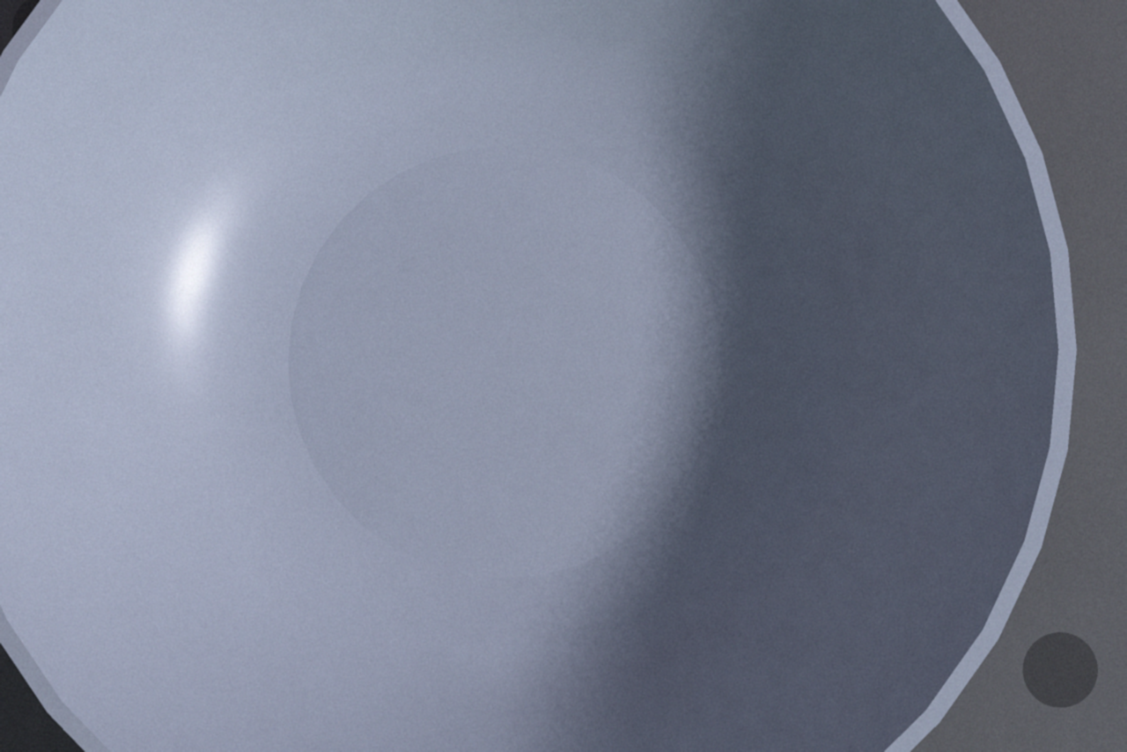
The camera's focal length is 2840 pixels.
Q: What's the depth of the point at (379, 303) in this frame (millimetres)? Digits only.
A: 523
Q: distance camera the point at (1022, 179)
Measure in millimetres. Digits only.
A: 476
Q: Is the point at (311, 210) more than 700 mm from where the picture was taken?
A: no
